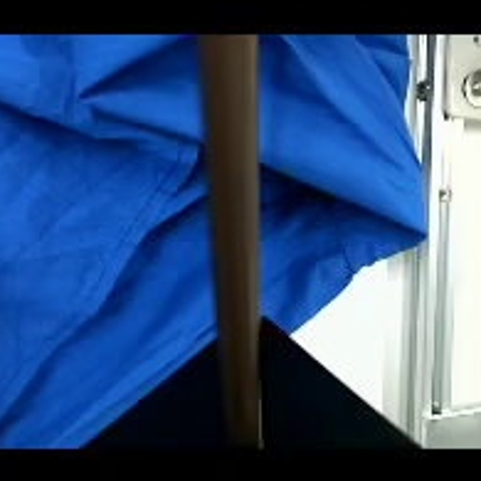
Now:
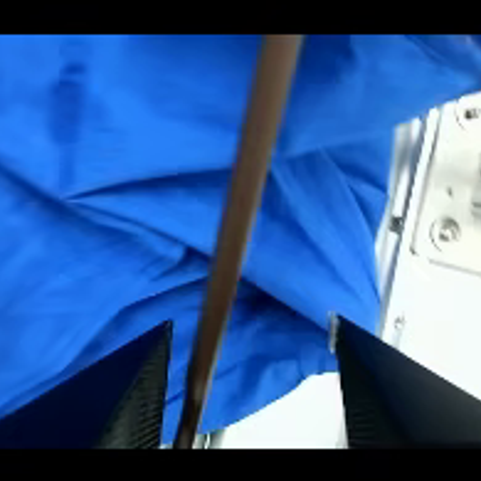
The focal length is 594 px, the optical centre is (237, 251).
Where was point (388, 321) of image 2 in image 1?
[432, 194]
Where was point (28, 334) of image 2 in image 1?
[49, 275]
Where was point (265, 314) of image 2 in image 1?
[299, 212]
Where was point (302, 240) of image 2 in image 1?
[326, 115]
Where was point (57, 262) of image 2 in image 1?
[63, 192]
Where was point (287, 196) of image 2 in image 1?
[300, 68]
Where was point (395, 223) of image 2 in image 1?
[422, 87]
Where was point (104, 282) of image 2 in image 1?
[119, 205]
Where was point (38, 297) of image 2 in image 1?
[50, 233]
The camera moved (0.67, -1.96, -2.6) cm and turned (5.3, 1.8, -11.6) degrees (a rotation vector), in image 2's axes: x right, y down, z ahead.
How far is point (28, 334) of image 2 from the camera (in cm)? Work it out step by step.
In image 1: (49, 275)
Lens distortion: small
Corrected for the turn = (49, 275) rotated by (-5.3, -1.8, 11.6) degrees = (21, 290)
Disparity in y = 290 - 334 = -44 px
Pixels from centre = 290 - 251 = 39 px
Depth = (focal length * move down - pixels from centre * move ahead) / disparity = (594 * (-1.96) - 39 * (-2.6)) / (-44) = (-1164.24 - (-101.4)) / (-44) = -1062.84 / (-44) = 24.2 cm
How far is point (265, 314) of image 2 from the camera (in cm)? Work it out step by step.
In image 1: (299, 212)
Lens distortion: small
Corrected for the turn = (299, 212) rotated by (-5.3, -1.8, 11.6) degrees = (281, 278)
Disparity in y = 278 - 314 = -36 px
Pixels from centre = 278 - 251 = 27 px
Depth = (focal length * move down - pixels from centre * move ahead) / disparity = (594 * (-1.96) - 27 * (-2.6)) / (-36) = (-1164.24 - (-70.2)) / (-36) = -1094.04 / (-36) = 30.4 cm
